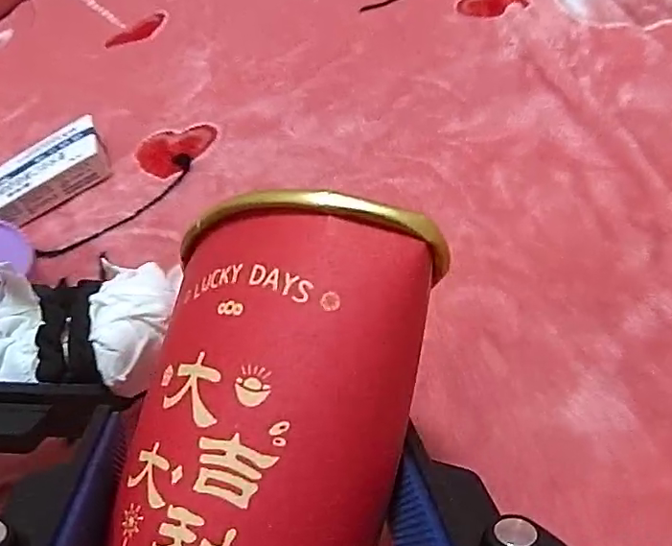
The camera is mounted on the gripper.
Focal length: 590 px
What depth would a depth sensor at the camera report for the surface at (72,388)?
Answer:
Somewhere near 5.6 in.
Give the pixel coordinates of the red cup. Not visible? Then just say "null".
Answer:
(280,445)
